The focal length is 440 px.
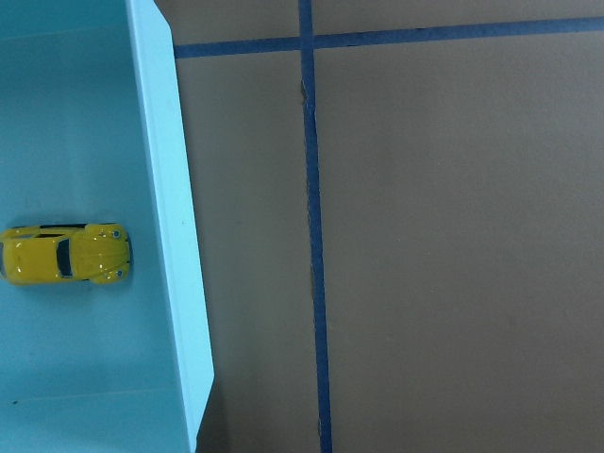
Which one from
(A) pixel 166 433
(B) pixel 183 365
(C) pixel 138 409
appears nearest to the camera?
(B) pixel 183 365

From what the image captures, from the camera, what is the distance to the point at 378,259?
360mm

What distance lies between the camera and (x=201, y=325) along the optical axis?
34.3 centimetres

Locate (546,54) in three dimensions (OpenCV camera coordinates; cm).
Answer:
(19.0, -13.3, 33.8)

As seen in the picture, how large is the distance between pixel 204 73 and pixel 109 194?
0.127 m

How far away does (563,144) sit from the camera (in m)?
0.346

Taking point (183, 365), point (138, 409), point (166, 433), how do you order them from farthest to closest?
point (138, 409) → point (166, 433) → point (183, 365)

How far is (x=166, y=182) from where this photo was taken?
0.926 feet

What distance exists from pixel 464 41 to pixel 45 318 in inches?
16.27

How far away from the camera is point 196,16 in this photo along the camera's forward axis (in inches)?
13.50

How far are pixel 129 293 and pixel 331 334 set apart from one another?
17.4 centimetres

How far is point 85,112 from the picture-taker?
1.156 feet

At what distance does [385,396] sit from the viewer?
37.2 centimetres

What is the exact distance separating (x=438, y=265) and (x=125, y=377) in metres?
0.282

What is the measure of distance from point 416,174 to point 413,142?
0.084ft

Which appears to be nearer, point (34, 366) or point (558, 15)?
point (558, 15)

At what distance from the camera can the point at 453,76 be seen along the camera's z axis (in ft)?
1.123

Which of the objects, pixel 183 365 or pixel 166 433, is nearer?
pixel 183 365

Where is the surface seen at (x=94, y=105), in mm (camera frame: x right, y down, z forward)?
(-168, -97, 351)

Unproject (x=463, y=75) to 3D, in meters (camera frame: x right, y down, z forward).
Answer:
(0.126, -0.117, 0.342)

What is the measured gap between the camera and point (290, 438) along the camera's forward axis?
37.9 cm

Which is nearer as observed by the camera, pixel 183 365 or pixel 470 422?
pixel 183 365

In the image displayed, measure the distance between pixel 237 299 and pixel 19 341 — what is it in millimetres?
194
